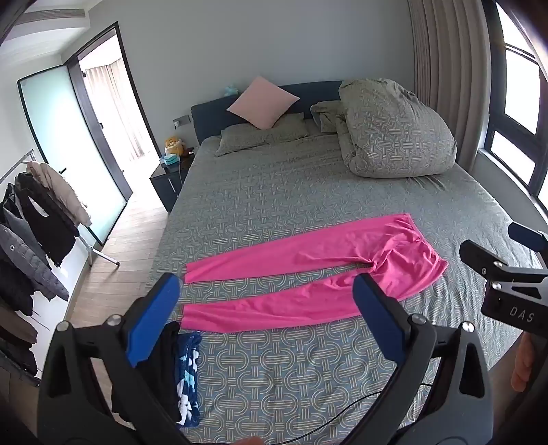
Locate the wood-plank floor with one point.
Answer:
(116, 240)

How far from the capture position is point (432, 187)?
85.9 cm

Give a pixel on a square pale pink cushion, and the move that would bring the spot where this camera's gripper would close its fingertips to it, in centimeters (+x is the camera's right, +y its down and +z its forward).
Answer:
(263, 103), offset (-2.6, -97.4, 141.2)

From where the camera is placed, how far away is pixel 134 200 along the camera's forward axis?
99.76 inches

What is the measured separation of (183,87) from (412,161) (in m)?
2.057

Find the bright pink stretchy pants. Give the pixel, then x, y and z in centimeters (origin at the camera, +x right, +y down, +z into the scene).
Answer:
(305,251), at (12.7, 10.7, 67.3)

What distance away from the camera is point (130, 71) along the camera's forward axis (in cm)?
149.3

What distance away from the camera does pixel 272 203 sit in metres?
0.946

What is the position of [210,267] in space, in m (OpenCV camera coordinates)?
(-0.190, 0.168, 0.689)

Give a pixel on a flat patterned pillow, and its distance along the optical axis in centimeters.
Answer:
(264, 135), 149.0 centimeters

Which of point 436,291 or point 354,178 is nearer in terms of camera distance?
point 436,291

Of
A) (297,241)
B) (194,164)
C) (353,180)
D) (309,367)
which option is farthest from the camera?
(194,164)

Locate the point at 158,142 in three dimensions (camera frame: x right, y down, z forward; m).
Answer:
(-1.240, -0.870, 2.085)

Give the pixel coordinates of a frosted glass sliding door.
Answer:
[69, 137]

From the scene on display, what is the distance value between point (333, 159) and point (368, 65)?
4.657ft

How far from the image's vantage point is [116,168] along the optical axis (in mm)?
2360

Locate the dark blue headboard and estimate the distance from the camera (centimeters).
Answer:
(212, 116), 173.7 centimeters

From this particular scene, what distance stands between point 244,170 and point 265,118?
61.2cm

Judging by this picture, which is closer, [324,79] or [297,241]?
[297,241]

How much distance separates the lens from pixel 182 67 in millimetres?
1568

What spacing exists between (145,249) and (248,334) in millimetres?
1703

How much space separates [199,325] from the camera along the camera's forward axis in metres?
0.523

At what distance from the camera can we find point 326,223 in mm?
798
